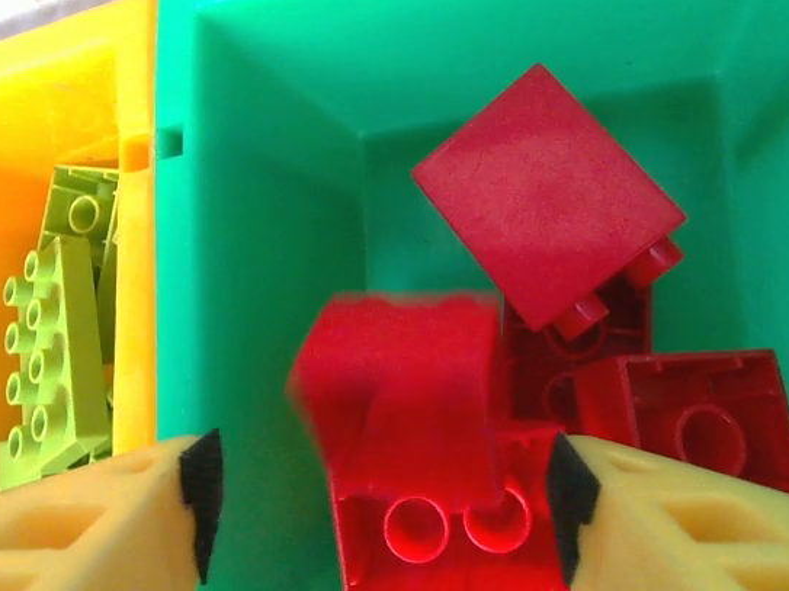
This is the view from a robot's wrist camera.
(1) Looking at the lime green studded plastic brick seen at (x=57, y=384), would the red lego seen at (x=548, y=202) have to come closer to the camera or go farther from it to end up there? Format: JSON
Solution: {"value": "farther"}
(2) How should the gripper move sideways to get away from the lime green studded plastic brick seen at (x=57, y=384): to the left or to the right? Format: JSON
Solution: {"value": "right"}
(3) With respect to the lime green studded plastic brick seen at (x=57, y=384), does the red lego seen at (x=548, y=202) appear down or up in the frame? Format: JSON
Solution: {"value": "up"}
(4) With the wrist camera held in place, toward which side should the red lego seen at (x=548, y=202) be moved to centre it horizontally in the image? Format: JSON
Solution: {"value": "left"}
